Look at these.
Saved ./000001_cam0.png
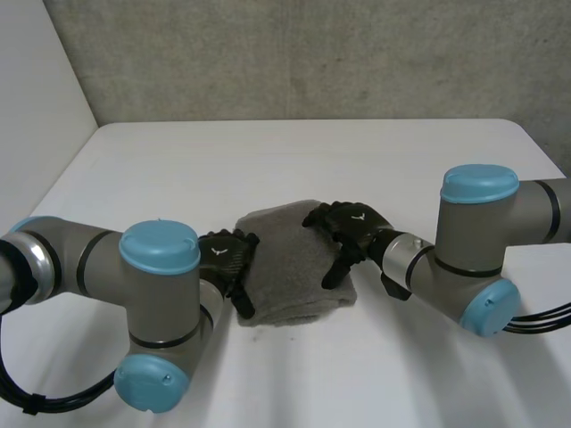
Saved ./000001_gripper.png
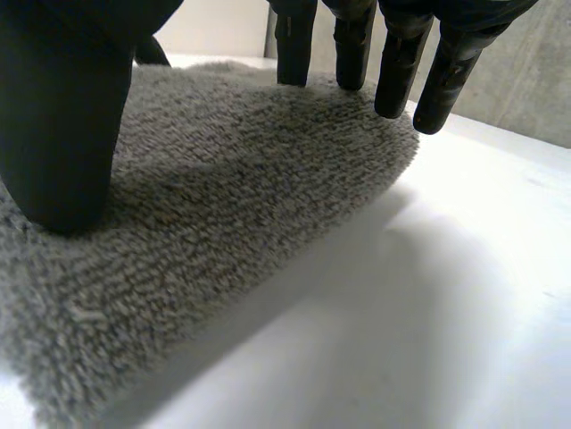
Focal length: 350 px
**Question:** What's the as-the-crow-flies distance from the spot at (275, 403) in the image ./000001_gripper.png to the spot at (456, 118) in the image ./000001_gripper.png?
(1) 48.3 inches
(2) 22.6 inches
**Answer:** 2

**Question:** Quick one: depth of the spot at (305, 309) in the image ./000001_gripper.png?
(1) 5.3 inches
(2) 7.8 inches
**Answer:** 1

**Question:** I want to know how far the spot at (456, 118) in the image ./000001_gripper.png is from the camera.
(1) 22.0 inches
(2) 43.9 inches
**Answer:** 1

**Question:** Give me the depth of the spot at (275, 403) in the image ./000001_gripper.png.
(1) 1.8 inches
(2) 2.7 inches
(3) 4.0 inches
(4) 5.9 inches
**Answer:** 3

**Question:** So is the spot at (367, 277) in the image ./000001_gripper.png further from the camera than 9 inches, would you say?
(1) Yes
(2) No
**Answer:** 2

